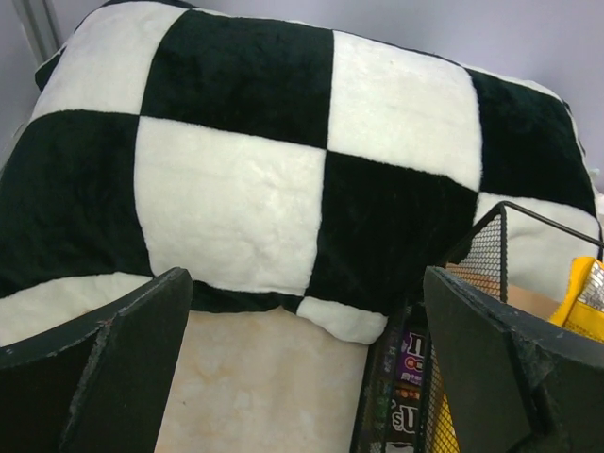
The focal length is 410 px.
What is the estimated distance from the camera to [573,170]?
412 millimetres

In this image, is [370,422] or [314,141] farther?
[370,422]

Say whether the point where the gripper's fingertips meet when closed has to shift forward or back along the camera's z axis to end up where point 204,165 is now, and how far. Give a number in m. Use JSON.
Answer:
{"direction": "forward", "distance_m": 0.173}

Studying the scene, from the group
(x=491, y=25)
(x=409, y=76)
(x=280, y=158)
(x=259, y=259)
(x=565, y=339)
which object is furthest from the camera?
(x=491, y=25)

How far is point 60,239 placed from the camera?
33.3 centimetres

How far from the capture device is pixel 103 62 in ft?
1.12

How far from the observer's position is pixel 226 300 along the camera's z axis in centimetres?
39.4

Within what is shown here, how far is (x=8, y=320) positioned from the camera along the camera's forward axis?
35.0 cm

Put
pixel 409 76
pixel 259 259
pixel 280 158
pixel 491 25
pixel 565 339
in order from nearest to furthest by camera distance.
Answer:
pixel 565 339 → pixel 280 158 → pixel 259 259 → pixel 409 76 → pixel 491 25

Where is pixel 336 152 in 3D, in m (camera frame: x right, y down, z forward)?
(0.029, -0.062, 0.341)

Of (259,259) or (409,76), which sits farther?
(409,76)

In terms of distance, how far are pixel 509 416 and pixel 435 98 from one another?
0.35 meters

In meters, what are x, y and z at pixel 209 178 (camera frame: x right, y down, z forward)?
(-0.073, -0.038, 0.323)

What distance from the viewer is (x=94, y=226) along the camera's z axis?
1.084 ft

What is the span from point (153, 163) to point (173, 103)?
0.05m

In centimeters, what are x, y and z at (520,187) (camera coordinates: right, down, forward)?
(20.6, -3.7, 38.1)

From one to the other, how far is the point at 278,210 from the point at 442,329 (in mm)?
220

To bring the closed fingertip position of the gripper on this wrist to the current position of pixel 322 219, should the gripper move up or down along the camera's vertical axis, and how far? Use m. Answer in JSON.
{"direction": "up", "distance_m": 0.025}

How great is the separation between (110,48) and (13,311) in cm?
24.2

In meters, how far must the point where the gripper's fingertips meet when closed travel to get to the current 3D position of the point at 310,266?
0.21

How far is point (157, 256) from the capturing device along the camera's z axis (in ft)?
1.17

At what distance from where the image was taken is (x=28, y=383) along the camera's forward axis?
0.207ft

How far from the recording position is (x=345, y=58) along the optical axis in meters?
0.38

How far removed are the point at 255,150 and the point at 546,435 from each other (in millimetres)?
285

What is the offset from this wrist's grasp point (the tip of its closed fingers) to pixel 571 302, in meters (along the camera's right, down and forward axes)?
(0.150, 0.023, 0.077)

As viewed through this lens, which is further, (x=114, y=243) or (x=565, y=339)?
(x=114, y=243)

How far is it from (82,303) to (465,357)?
1.211ft
